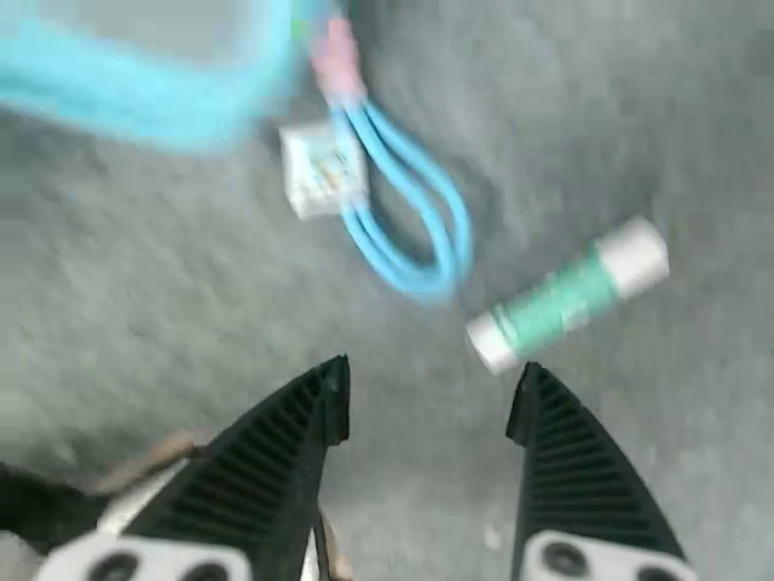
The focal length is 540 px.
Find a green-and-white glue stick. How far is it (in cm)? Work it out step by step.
Location: (567, 294)
Edge pixels: (477, 351), (662, 239)
Apparent size = √((662 − 477)² + (351 − 239)²) = 216 px
Actual size ≈ 8.9 cm
Depth = focal length × actual size / apparent size = 540 × 8.9 / 216 = 22.2 cm
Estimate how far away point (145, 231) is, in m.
0.223
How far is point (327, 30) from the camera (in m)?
0.198
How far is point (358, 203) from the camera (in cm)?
21.9
